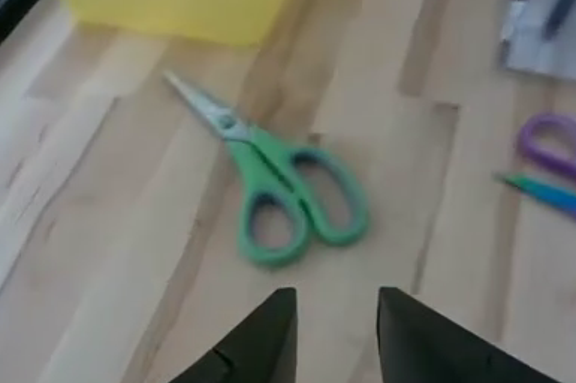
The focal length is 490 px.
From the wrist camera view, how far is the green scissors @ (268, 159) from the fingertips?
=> 0.194 meters
